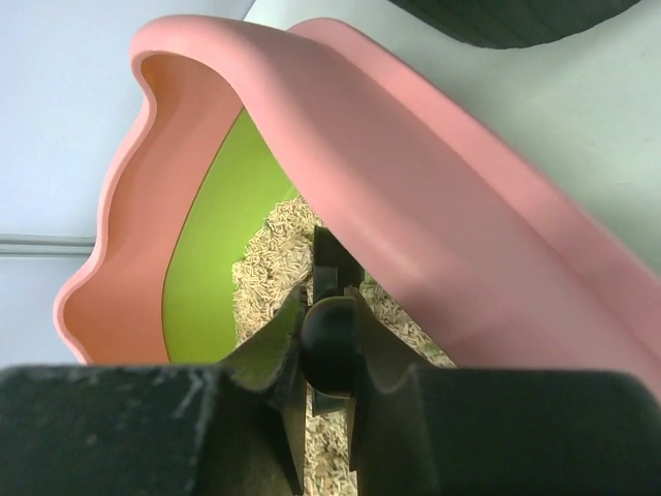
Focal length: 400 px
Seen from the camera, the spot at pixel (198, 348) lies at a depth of 33.4 cm.
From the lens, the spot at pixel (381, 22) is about 27.8 cm away.
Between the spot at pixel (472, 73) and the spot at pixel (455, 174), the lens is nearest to the spot at pixel (455, 174).
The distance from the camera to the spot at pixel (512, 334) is 9.6 cm.
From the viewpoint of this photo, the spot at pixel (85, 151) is 54.2 cm away.
